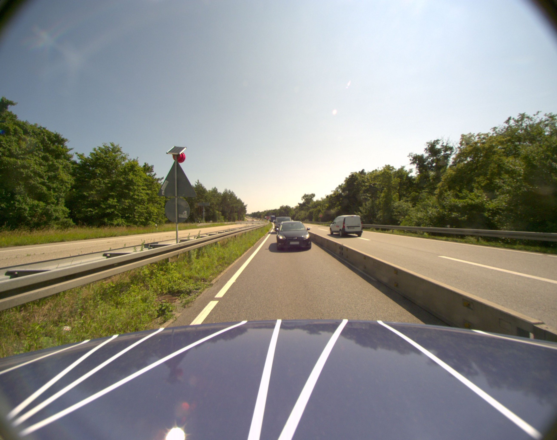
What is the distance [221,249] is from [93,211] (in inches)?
1167

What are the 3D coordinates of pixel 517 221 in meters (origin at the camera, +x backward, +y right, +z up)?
(-10.04, 12.19, 0.05)

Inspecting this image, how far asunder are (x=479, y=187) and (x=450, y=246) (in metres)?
12.9

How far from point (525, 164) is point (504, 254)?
242 inches

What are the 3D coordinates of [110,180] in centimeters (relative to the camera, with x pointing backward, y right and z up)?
(-2599, -2239, 552)

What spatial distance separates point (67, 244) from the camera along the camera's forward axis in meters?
12.8

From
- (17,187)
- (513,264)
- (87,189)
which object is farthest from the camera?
(87,189)

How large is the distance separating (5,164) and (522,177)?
3295 centimetres

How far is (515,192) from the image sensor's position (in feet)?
36.1

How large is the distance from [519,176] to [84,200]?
3832 centimetres

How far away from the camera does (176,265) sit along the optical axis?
5.59m

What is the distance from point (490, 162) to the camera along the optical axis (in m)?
17.0

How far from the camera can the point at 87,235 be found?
1583 centimetres

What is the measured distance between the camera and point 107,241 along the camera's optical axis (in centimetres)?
1390

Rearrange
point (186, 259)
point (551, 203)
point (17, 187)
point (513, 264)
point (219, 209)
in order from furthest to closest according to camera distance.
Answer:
1. point (219, 209)
2. point (17, 187)
3. point (551, 203)
4. point (513, 264)
5. point (186, 259)

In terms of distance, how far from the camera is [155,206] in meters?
30.1

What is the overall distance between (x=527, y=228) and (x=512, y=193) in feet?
9.44

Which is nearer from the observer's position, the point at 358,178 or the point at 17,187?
the point at 17,187

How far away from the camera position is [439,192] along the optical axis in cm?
1873

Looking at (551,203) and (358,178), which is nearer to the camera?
(551,203)

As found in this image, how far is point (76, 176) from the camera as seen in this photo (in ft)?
77.6

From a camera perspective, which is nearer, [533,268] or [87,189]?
[533,268]

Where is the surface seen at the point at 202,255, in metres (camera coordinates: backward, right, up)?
(-6.88, -2.69, -1.17)
